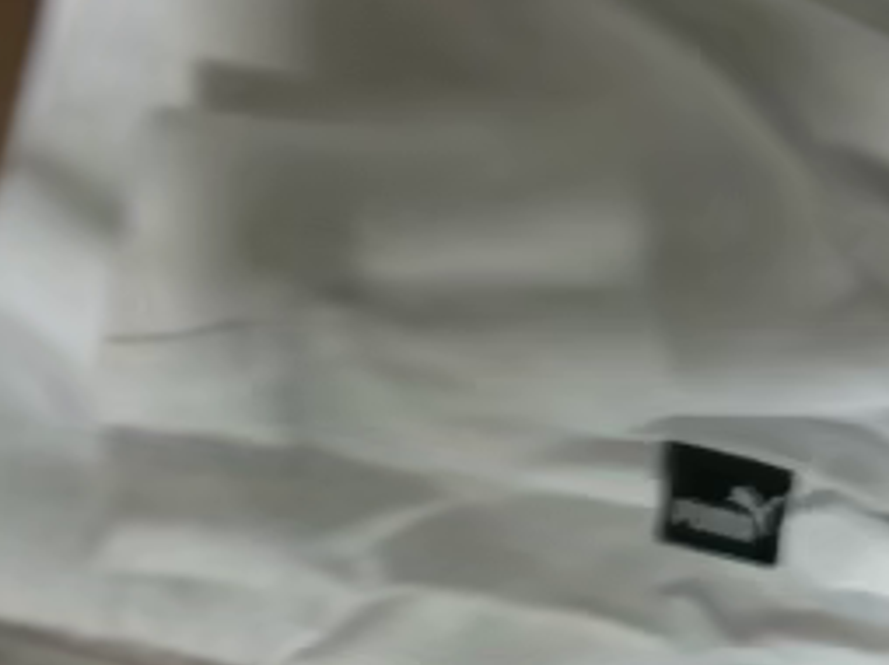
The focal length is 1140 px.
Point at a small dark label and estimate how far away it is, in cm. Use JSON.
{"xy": [729, 491], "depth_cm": 15.9}
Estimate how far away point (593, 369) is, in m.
0.157
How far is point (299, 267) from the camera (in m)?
0.152
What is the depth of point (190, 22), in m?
0.146
